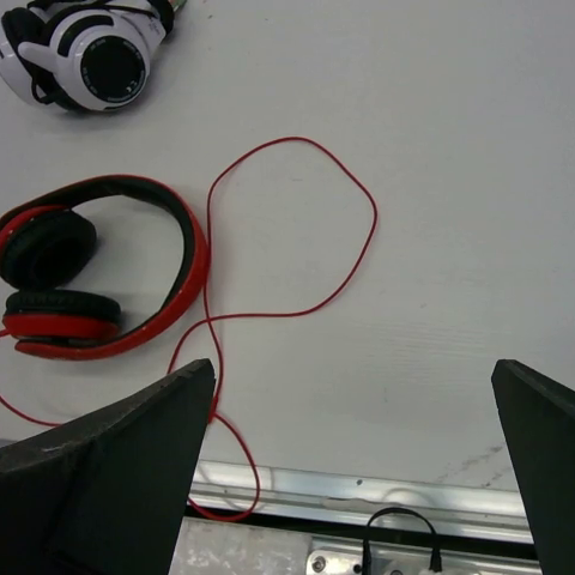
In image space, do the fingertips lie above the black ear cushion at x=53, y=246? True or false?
False
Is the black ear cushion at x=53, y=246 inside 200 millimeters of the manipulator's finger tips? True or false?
False
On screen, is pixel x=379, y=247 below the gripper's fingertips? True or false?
False
